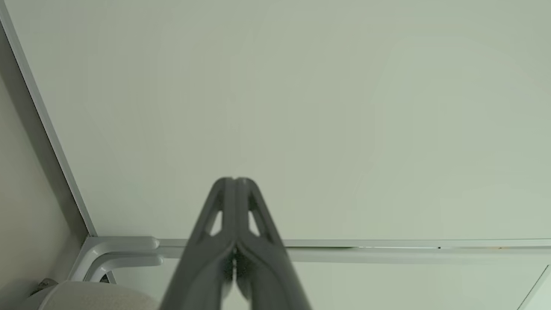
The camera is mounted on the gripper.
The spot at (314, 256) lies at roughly 908 millimetres from the camera.
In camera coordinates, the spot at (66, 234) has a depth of 883 millimetres.
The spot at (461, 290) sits 968 millimetres from the camera.
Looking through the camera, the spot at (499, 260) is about 917 millimetres away.
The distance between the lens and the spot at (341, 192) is 838 millimetres.
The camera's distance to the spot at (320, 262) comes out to 918 millimetres.
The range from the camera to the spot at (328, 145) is 783 millimetres.
